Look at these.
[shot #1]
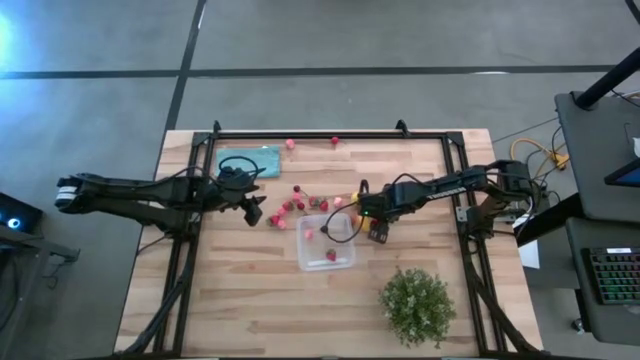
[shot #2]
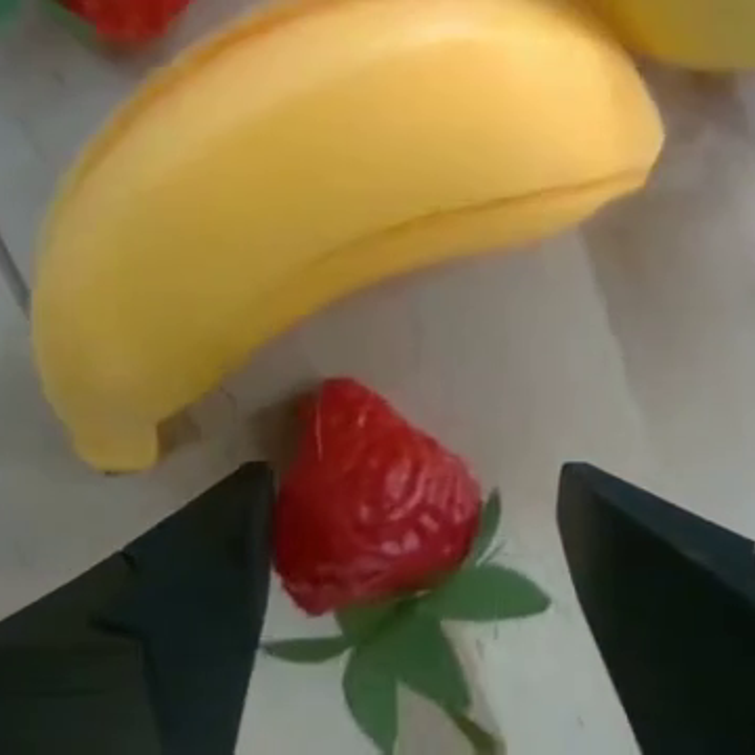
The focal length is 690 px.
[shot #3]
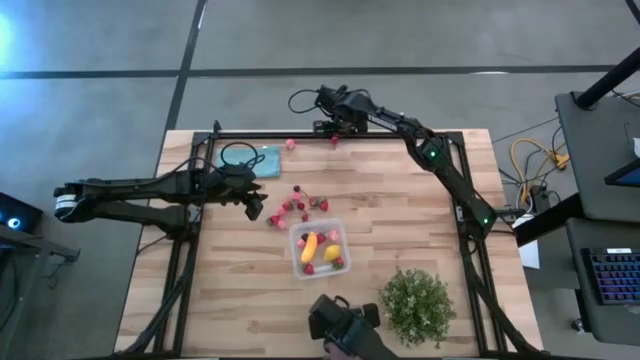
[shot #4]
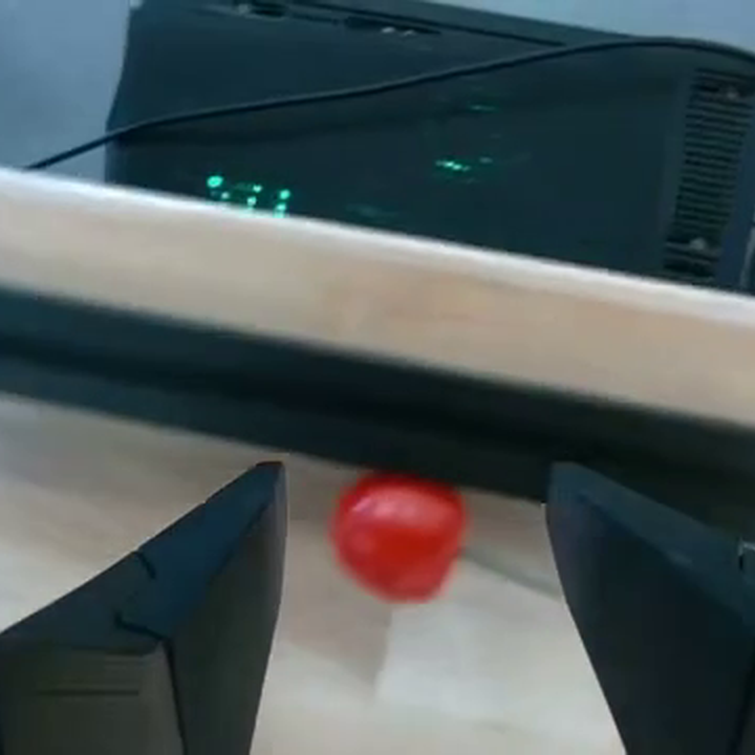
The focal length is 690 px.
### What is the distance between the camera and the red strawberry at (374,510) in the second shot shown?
It's about 9.2 cm away.

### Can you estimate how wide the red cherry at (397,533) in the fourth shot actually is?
It's about 2.5 cm across.

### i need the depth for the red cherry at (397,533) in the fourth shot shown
Estimated at 12.8 cm.

